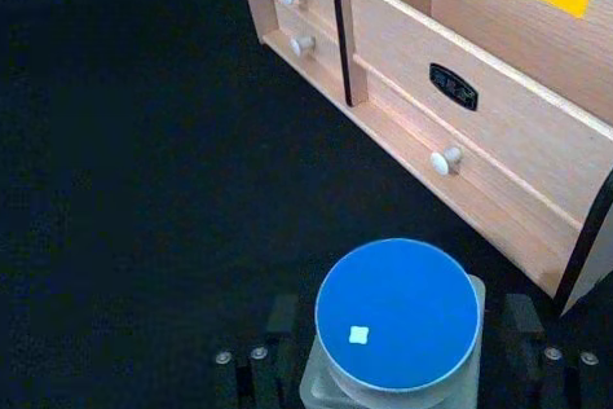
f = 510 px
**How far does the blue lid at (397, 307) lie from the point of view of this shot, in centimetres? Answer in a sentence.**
The blue lid at (397, 307) has a depth from the camera of 15.6 centimetres.

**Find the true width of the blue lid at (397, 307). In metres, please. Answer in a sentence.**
The blue lid at (397, 307) has a width of 0.050 metres.

